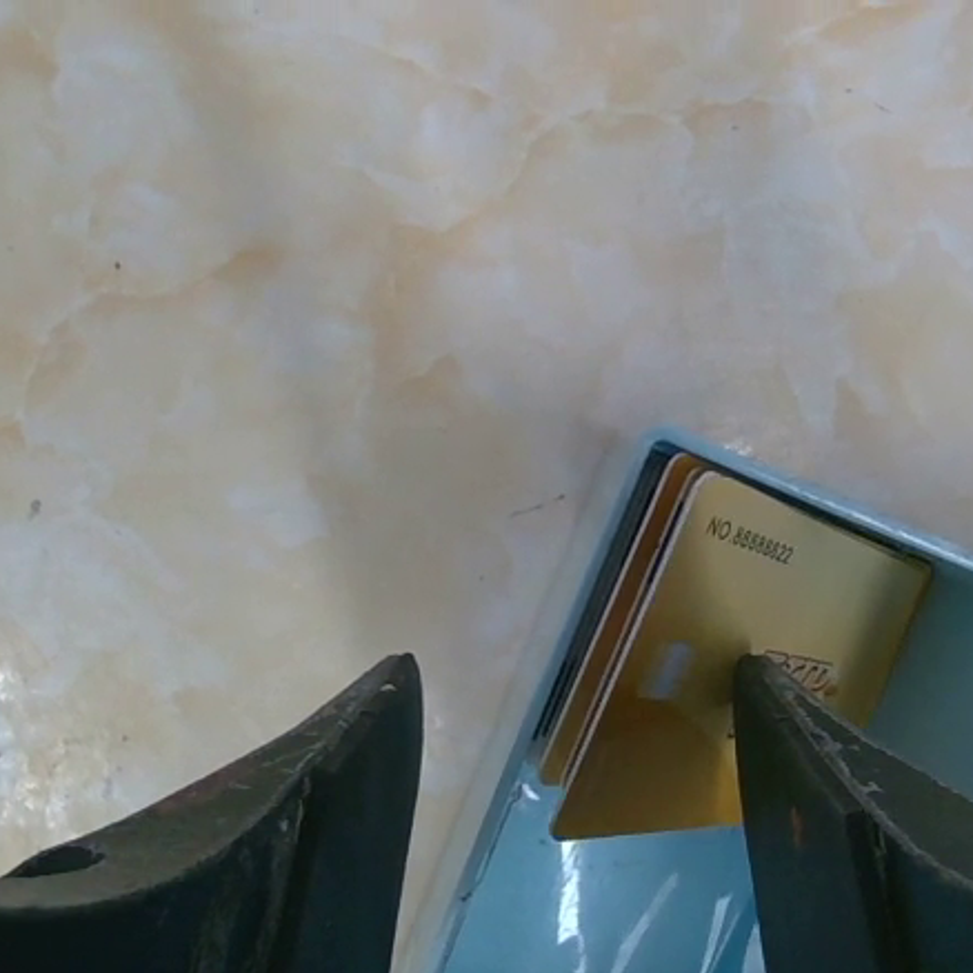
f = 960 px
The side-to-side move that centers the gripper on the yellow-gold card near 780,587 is 3.1 cm right.
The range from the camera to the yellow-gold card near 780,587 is 14.5 cm.
